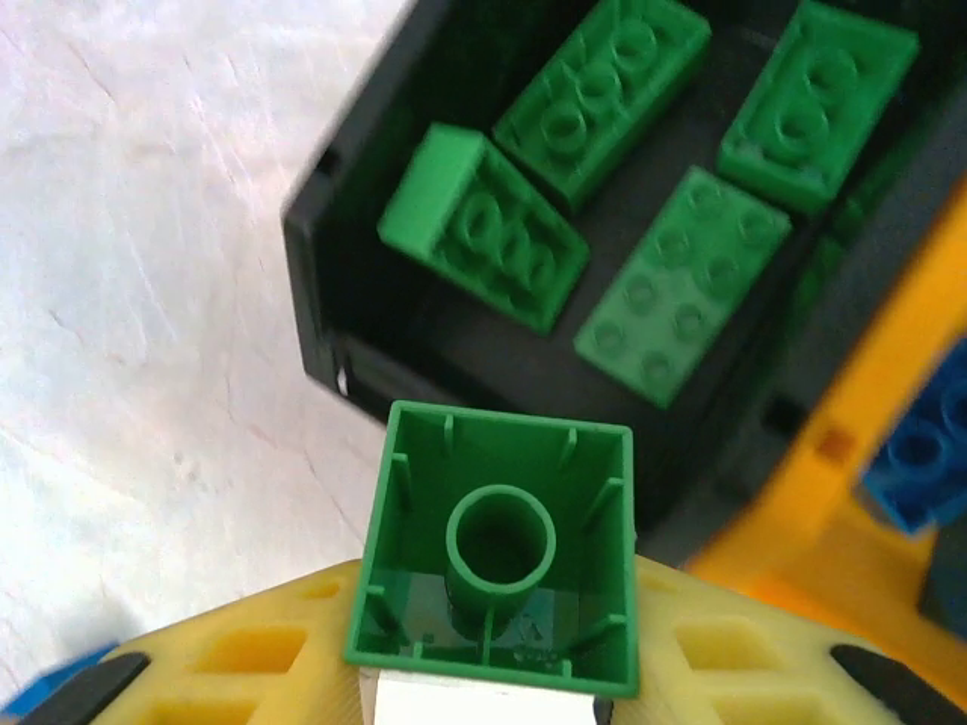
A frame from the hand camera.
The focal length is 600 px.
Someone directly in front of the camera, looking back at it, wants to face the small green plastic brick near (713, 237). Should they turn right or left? left
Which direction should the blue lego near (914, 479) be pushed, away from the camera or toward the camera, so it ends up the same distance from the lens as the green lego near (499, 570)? toward the camera
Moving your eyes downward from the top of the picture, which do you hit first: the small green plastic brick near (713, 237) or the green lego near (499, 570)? the small green plastic brick
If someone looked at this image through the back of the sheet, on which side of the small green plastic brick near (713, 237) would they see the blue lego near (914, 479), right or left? left
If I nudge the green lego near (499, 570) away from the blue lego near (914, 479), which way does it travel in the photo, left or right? left
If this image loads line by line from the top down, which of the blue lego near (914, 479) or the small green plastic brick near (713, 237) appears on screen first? the small green plastic brick
